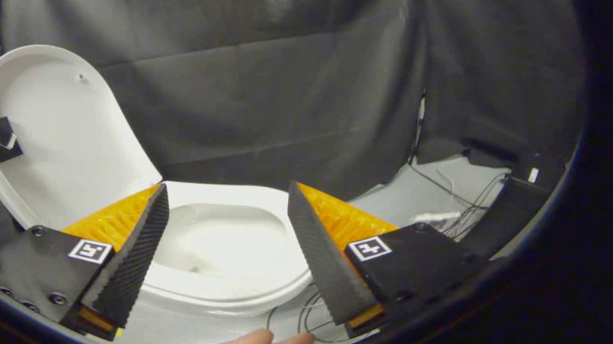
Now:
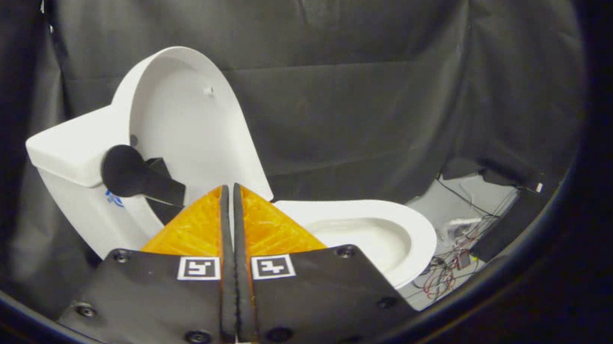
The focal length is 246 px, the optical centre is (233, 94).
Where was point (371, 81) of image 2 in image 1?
[282, 58]
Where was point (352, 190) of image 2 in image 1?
[289, 177]
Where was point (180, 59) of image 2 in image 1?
[47, 54]
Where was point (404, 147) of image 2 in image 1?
[345, 128]
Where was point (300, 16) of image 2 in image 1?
[189, 3]
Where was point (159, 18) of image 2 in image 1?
[73, 26]
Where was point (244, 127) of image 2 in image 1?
[115, 109]
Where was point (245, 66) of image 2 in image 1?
[142, 58]
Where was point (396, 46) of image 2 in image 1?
[309, 18]
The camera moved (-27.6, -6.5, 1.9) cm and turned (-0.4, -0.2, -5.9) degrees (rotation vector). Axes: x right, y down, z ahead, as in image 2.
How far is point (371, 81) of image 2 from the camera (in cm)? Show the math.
Match in image 1: (282, 58)
Lens distortion: too large to triangulate
Depth: about 68.3 cm
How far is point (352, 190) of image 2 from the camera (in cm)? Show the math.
Match in image 1: (289, 177)
Lens distortion: too large to triangulate
Depth: about 76.4 cm
